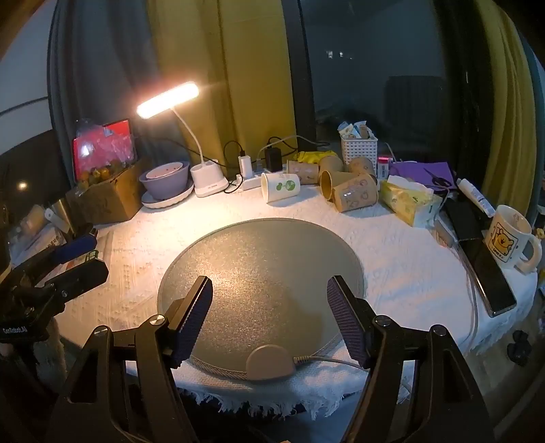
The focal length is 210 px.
> For this image, determine the depth of the surface at (167, 183). Use a full sentence.
The depth of the surface at (167, 183) is 528 mm.
> What's the distance to the surface at (214, 171) from the camera position? Use a full sentence.
From the lens, the surface at (214, 171) is about 605 mm away.
> Estimate the camera's range to the surface at (239, 193). Use a full sentence.
Relative to the camera, the surface at (239, 193) sits at a depth of 570 mm.
